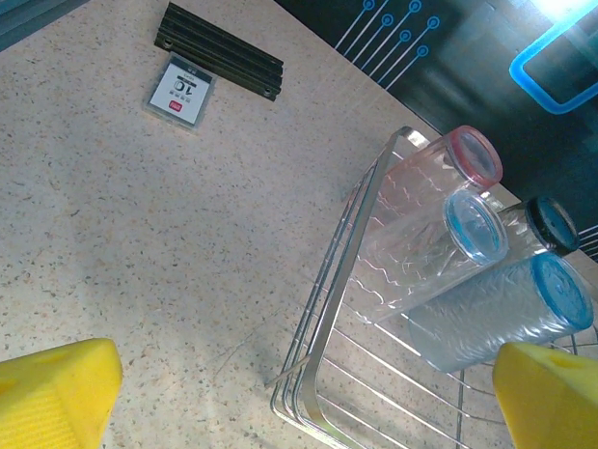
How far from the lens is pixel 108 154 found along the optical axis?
32.8 cm

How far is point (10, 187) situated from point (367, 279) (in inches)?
12.18

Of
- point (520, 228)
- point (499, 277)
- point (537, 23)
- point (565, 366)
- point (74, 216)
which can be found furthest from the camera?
point (537, 23)

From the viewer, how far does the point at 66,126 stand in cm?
31.9

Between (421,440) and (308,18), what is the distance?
1.955 ft

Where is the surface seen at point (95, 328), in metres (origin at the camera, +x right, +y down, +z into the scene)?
(-0.144, 0.074, 0.265)

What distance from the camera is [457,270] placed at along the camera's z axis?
0.931 ft

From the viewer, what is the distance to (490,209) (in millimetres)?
295

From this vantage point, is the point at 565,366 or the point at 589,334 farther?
the point at 589,334

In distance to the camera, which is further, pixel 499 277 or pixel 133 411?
pixel 499 277

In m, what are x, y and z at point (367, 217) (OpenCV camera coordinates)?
(0.055, -0.005, 0.302)

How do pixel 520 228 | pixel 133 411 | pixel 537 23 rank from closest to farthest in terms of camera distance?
1. pixel 133 411
2. pixel 520 228
3. pixel 537 23

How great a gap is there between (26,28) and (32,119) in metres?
0.106

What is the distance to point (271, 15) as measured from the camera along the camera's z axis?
56.1cm

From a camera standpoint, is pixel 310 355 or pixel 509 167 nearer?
pixel 310 355

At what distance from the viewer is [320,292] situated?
14.51 inches

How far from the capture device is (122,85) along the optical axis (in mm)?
367

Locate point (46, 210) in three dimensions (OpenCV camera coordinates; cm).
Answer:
(-19.1, -1.0, 28.2)

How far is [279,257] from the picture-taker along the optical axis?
0.374m

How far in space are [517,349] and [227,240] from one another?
11.51 inches

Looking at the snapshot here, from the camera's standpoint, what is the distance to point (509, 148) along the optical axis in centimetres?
66.0

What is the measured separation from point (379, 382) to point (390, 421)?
0.116 ft

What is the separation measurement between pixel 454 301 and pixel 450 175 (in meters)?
0.118
